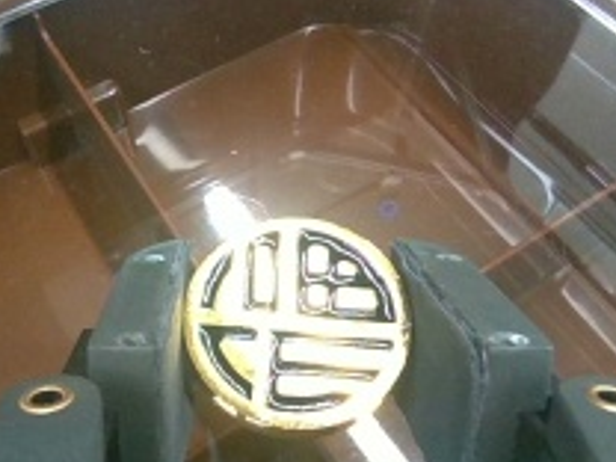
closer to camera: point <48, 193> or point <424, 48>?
point <48, 193>
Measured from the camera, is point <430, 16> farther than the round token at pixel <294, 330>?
yes
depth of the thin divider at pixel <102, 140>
approx. 0.169 m
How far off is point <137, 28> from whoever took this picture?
approx. 0.194 m
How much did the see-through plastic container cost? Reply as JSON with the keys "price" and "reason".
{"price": null, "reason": "The photo doesn't show what the container cost."}
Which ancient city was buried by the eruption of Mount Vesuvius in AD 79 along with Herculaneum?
Pompeii was buried along with Herculaneum when Vesuvius erupted in AD 79.
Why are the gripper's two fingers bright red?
They aren't bright red; the gripper's fingers are a dark greyish green.
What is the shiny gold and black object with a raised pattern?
A round token or medallion
